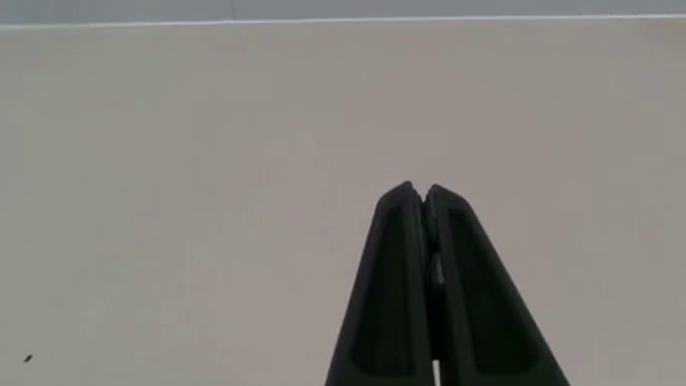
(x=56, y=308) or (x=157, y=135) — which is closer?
(x=56, y=308)

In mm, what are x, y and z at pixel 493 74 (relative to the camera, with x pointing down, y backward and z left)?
(-117, -560, -149)

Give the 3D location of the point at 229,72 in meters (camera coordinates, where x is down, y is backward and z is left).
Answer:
(-0.118, -0.577, 0.111)

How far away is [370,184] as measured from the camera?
0.44 m

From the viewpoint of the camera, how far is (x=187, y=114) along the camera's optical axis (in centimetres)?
52.4

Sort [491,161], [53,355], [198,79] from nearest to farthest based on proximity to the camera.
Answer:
[53,355] → [491,161] → [198,79]

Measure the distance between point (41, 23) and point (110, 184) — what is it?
1.525 ft

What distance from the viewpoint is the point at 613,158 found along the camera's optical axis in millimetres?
454

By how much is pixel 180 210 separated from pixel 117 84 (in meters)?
0.21

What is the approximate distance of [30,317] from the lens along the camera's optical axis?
362 millimetres

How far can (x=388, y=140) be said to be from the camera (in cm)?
48.1

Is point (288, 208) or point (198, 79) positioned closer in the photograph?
point (288, 208)

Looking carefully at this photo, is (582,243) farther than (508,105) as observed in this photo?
No

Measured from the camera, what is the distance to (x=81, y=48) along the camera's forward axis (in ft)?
2.10

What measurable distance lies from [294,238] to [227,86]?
217mm

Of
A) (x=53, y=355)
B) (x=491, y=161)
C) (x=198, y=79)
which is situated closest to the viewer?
(x=53, y=355)

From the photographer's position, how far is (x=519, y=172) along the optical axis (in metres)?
0.45

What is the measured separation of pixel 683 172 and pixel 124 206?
43.3 cm

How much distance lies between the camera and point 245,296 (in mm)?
365

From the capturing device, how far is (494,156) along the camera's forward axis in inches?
18.14

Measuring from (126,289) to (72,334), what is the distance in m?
0.04

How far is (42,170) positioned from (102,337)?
190 millimetres

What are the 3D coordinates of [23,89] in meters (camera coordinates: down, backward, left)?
(-0.099, -0.575, 0.306)
